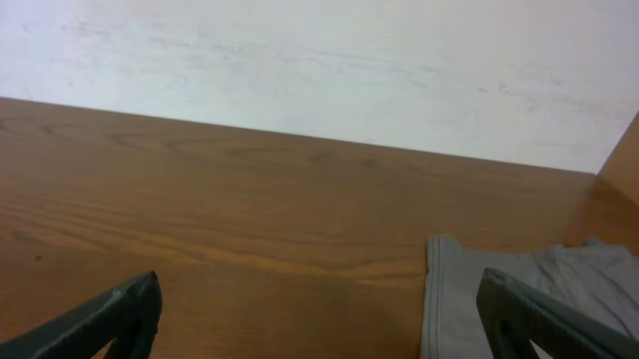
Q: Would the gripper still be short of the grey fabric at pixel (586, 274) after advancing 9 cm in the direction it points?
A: Yes
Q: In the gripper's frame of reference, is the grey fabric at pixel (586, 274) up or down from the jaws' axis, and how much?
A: Down: 17.4 cm
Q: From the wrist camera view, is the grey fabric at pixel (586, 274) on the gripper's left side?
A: No
